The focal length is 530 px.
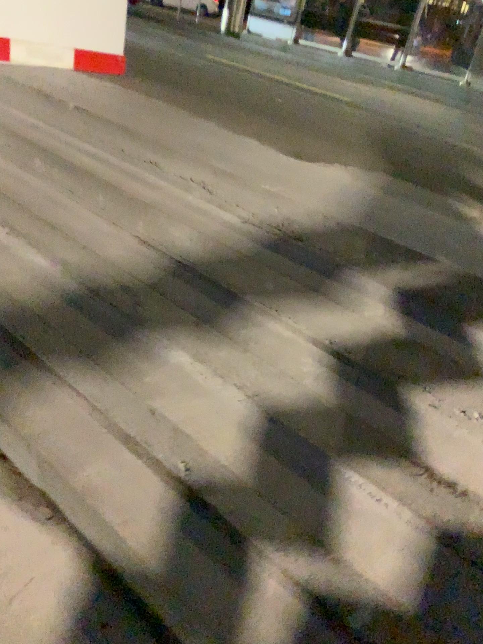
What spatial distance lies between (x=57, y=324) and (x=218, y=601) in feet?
3.80

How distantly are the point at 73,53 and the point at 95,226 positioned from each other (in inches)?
90.6

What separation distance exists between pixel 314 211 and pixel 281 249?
0.20 m

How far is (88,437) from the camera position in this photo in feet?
5.52

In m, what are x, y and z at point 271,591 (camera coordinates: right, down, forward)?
(0.08, 0.70, 1.35)

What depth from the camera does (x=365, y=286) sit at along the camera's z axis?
1895 mm

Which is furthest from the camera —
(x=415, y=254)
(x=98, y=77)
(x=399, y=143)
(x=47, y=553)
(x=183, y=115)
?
(x=399, y=143)

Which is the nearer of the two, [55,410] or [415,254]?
[55,410]

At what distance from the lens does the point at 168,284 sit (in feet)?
6.59

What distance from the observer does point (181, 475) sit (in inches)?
62.0

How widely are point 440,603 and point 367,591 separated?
166 mm

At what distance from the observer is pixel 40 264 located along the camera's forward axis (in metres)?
2.27

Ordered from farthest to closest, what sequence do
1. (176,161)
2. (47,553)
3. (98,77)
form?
(98,77), (176,161), (47,553)

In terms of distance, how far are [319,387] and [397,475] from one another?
33 cm

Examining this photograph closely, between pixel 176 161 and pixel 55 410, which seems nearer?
pixel 55 410

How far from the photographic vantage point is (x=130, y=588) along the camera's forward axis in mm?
1426

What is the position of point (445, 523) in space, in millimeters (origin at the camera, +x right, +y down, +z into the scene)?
(541, 551, 1400)

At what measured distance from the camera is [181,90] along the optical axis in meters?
4.55

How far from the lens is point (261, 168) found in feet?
8.27

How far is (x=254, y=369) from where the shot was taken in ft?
5.58

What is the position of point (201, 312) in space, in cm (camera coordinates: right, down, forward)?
(-14, -1, 187)

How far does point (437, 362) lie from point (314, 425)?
441mm

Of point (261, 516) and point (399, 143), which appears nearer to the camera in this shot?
point (261, 516)
